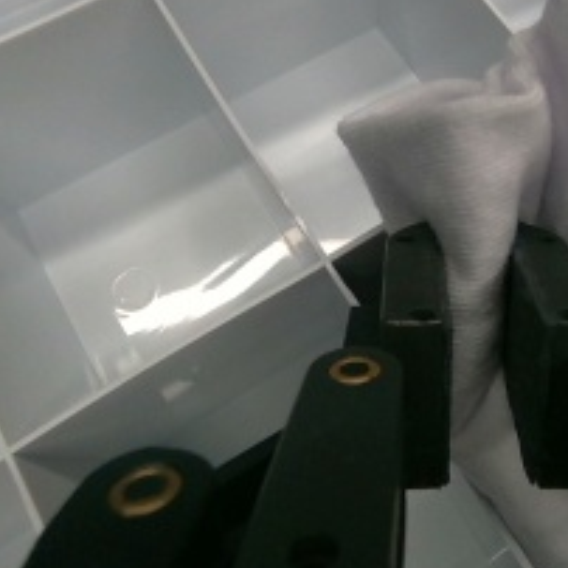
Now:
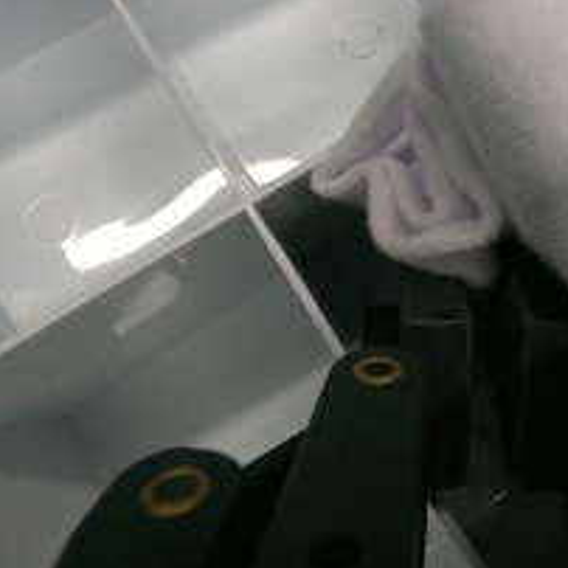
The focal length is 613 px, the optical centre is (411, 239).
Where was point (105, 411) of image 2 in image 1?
hidden
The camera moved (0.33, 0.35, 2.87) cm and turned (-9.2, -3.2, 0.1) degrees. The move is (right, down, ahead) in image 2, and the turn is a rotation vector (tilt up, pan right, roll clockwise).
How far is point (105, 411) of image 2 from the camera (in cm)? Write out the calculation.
Match in image 1: hidden, so can't triangulate
Estimated depth ≈ 21.3 cm
